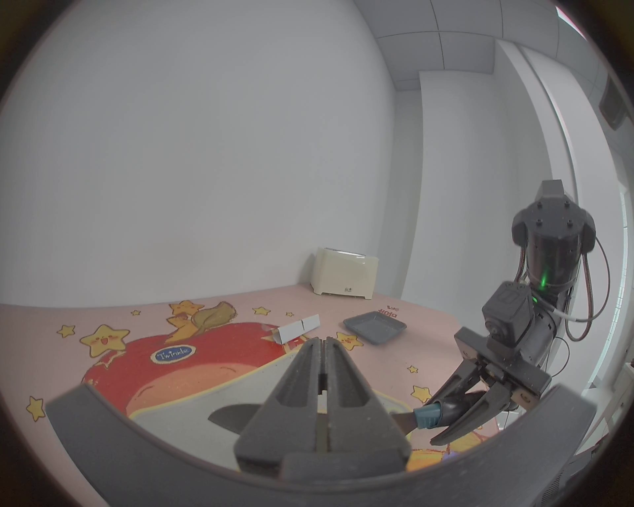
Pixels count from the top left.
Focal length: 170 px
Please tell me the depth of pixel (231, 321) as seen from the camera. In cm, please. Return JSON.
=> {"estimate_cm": 28.2}
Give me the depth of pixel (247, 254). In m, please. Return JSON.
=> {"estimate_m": 0.412}
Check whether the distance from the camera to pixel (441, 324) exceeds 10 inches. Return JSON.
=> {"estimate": true}
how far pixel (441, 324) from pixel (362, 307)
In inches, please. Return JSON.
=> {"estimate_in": 10.2}
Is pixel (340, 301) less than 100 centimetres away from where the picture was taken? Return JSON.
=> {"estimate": true}
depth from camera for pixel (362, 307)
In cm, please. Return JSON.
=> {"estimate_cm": 50.5}
